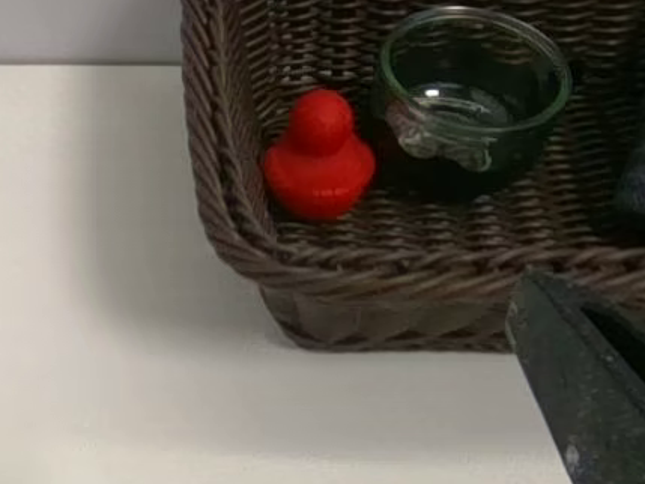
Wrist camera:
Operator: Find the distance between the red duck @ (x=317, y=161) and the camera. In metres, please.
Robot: 0.422 metres
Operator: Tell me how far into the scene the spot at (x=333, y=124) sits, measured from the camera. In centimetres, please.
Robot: 41.9 centimetres
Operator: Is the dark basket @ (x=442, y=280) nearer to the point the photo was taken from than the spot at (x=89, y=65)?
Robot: yes
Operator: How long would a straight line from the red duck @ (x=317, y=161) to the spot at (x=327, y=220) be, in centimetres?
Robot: 2.6 centimetres
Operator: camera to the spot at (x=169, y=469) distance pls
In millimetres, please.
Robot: 371 millimetres
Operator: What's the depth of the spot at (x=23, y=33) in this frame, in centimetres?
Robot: 48.7 centimetres
